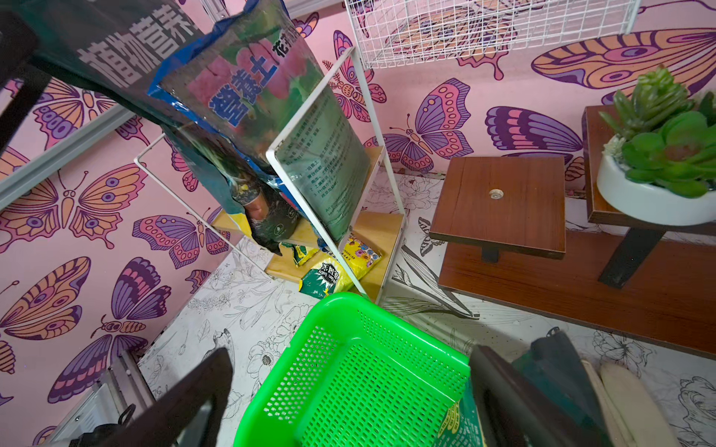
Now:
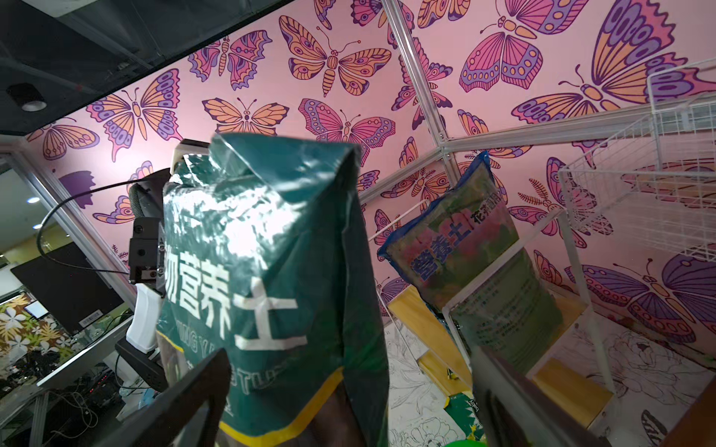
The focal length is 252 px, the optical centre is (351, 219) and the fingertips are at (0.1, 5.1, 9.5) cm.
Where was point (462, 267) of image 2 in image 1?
[277, 110]
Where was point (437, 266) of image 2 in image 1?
[247, 107]
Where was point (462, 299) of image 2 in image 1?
[285, 137]
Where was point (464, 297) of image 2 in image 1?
[286, 134]
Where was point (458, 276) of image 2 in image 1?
[275, 120]
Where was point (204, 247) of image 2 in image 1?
out of view
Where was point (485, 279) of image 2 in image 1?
[302, 113]
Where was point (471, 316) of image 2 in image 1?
[299, 160]
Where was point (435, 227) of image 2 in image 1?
[230, 57]
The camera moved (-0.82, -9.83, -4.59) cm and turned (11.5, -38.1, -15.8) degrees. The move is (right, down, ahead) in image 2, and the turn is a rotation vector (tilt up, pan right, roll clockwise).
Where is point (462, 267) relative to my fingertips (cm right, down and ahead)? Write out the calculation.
Match in image 1: (277, 110)
Lens distortion: small, but non-square pixels can throw off triangulation
Depth ≈ 30.4 cm
Right of the camera ≈ 13.4 cm
Down from the camera ≈ 5.5 cm
From the fingertips = (right, down, depth) - fingertips = (13.4, 5.5, 30.4) - (0.1, 5.1, 9.5) = (13.3, 0.4, 20.9) cm
Would the fingertips close on that exact spot? no
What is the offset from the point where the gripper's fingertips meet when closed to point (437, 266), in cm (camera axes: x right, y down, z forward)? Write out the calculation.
Match in image 1: (247, 107)
Lens distortion: small, but non-square pixels can throw off triangulation
Depth ≈ 29.7 cm
Right of the camera ≈ 10.1 cm
Down from the camera ≈ 5.2 cm
From the fingertips = (right, down, depth) - fingertips = (10.1, 5.2, 29.7) - (0.1, 5.1, 9.5) = (10.0, 0.1, 20.2) cm
Would the fingertips close on that exact spot? no
